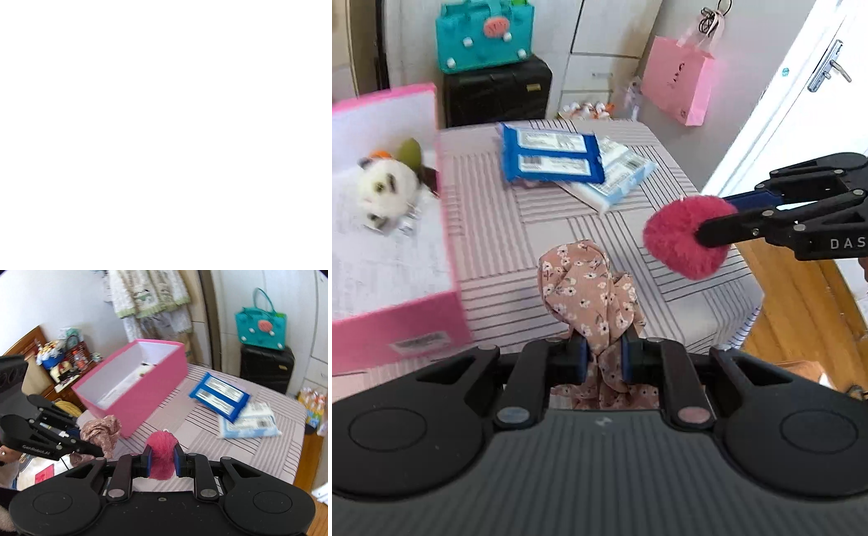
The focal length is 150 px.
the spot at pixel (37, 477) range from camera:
22.7 inches
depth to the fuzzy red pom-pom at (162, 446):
5.3 inches
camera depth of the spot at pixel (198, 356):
58.1 inches
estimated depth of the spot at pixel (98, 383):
18.4 inches
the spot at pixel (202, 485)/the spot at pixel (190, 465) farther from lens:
the spot at pixel (190, 465)
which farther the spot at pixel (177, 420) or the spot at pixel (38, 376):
the spot at pixel (38, 376)
